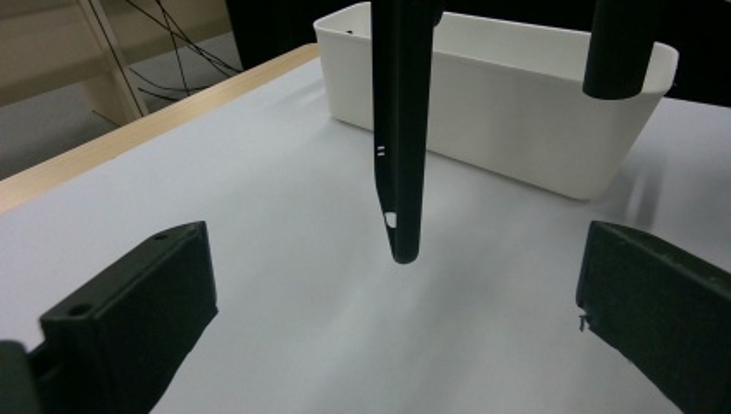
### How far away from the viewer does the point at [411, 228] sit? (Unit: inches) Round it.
6

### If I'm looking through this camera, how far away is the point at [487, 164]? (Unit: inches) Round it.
12

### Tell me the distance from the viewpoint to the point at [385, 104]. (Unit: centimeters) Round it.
20

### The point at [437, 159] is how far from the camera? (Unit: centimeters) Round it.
34

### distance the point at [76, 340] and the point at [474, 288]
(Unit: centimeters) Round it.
22

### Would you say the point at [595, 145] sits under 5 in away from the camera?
No

